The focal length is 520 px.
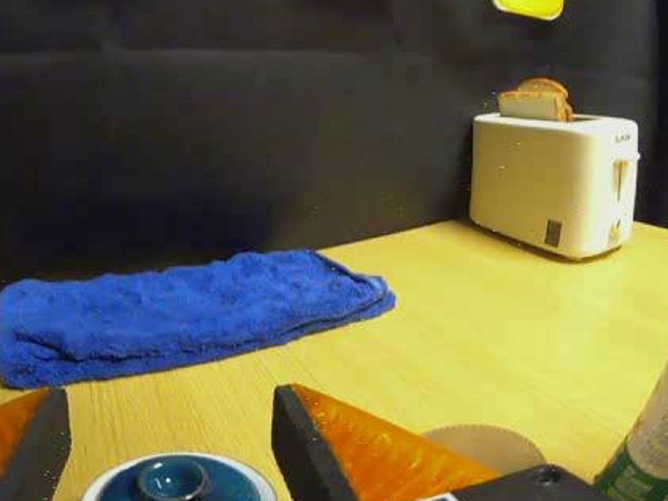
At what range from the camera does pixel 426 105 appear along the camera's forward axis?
1.865 feet

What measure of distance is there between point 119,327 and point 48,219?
5.43 inches

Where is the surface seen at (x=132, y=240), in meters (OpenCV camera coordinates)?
(-0.193, -0.009, 0.468)

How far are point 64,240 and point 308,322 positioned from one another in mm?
241

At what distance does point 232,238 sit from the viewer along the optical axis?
529mm

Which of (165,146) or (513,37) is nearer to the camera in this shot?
(165,146)

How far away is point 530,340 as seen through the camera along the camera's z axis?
407 mm

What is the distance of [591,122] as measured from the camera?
52.3 cm

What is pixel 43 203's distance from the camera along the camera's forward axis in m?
0.40

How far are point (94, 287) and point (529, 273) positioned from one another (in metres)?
0.45

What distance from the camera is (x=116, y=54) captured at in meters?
0.36

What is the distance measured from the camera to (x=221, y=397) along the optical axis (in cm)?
33.7

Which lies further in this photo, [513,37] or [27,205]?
[513,37]

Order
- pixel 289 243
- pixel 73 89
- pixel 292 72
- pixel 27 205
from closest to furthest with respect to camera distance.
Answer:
1. pixel 73 89
2. pixel 27 205
3. pixel 292 72
4. pixel 289 243

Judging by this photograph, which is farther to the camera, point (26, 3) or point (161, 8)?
point (161, 8)

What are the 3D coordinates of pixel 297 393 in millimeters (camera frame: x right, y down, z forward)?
(-8, 48, 147)

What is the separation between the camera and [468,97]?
600 millimetres

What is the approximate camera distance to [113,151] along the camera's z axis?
0.41 meters

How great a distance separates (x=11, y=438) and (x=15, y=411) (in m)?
0.02

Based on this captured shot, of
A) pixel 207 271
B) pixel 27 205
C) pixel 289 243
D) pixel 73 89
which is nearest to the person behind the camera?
pixel 73 89

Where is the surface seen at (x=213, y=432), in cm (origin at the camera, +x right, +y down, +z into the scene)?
(-6.6, 13.1, 29.9)

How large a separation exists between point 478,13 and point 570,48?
0.21 meters

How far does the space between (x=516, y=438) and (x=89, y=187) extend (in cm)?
41.1
